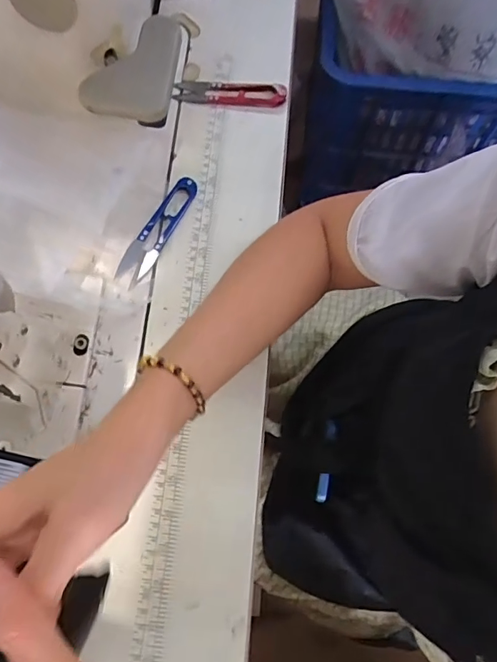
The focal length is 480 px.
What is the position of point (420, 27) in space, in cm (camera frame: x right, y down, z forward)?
(21.9, -38.8, 61.2)

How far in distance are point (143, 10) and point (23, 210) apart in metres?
0.30

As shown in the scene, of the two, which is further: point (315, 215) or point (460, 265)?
point (315, 215)

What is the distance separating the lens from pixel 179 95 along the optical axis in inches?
19.36

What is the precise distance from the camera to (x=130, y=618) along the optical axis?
1.168ft

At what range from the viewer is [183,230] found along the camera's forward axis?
442 millimetres

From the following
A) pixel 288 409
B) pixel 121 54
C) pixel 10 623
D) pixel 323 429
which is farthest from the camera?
pixel 288 409

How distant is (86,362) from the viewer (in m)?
0.40

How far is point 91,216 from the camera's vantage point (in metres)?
0.43

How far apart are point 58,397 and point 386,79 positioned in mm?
559

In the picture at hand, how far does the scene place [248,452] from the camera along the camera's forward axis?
0.39m

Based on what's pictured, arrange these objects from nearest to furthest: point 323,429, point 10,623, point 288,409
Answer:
point 10,623
point 323,429
point 288,409

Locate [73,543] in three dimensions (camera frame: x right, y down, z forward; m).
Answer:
(-0.071, 0.086, 0.194)

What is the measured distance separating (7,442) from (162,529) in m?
0.14

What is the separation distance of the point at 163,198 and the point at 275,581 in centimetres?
44.5

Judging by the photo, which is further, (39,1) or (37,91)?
(37,91)

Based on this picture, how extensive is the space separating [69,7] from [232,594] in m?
0.45

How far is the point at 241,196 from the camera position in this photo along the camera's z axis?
46.7cm

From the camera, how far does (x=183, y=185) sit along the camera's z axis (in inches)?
17.77

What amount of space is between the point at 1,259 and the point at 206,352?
21.3cm

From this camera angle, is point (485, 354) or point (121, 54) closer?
point (485, 354)

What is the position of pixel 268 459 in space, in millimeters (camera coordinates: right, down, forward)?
(24, 156, 582)

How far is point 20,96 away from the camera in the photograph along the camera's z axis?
428 millimetres
